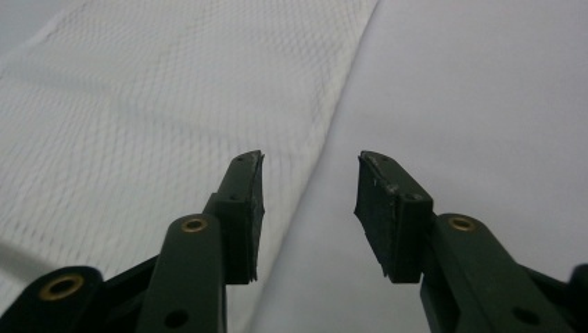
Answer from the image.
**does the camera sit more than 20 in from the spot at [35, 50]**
No

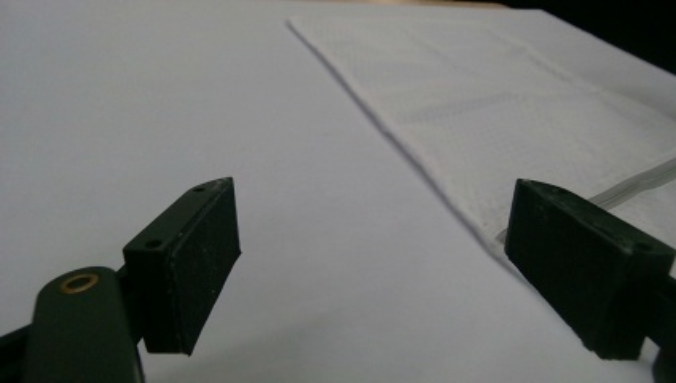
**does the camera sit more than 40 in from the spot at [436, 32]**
No

